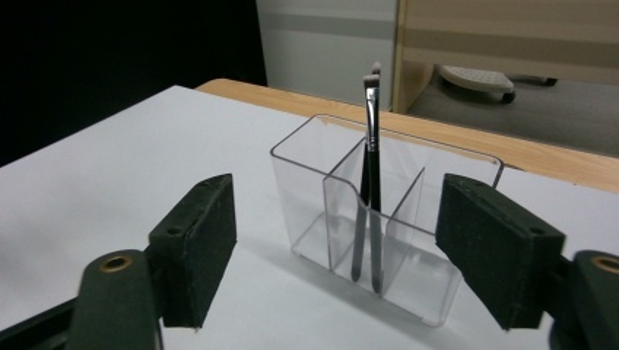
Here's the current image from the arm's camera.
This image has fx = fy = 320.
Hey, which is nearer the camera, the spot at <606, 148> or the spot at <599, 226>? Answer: The spot at <599, 226>
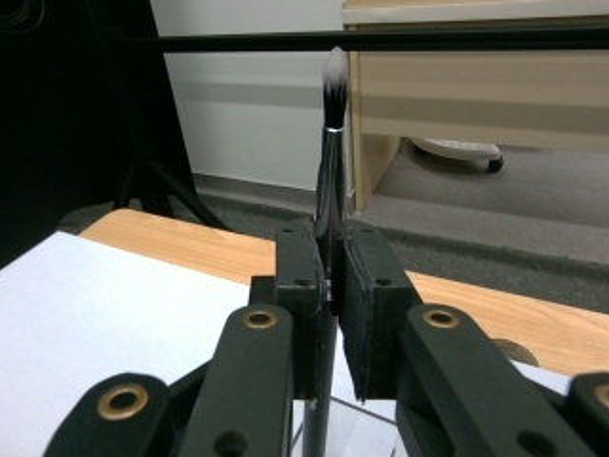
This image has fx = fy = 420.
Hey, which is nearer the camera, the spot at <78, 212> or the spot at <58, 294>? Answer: The spot at <58, 294>
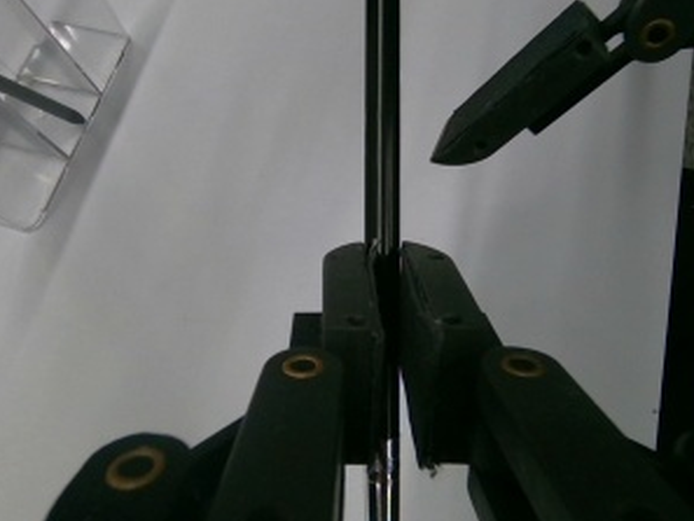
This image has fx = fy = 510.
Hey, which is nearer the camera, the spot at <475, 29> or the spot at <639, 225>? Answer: The spot at <639, 225>
